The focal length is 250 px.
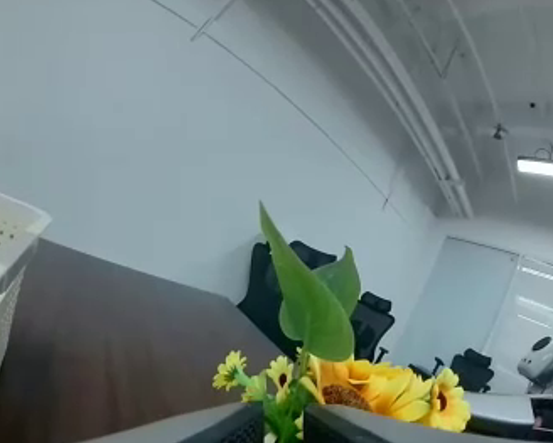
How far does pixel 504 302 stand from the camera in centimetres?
233.0

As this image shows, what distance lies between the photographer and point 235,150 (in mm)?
1836

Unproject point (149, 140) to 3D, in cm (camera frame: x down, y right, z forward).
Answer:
(-53.1, -79.4, 153.8)

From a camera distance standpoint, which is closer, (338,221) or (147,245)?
(147,245)

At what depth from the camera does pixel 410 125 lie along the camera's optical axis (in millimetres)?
2313

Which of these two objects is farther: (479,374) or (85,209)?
(479,374)

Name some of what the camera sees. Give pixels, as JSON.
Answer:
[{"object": "flowers", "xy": [373, 389]}]

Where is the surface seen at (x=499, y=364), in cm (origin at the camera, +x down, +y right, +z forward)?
(153.6, 261.4, 203.1)

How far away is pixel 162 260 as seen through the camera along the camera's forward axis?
1.64m

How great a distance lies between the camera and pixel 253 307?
1.54m

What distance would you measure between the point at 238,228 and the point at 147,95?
1.09 m

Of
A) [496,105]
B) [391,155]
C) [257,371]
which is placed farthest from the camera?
[391,155]

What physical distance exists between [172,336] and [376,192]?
2.68m

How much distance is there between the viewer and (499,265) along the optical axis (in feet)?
8.44

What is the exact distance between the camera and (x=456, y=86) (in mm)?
2561

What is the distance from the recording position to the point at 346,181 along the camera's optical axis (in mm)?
2414

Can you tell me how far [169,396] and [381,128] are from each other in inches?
115.86

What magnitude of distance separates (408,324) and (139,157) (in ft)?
11.97
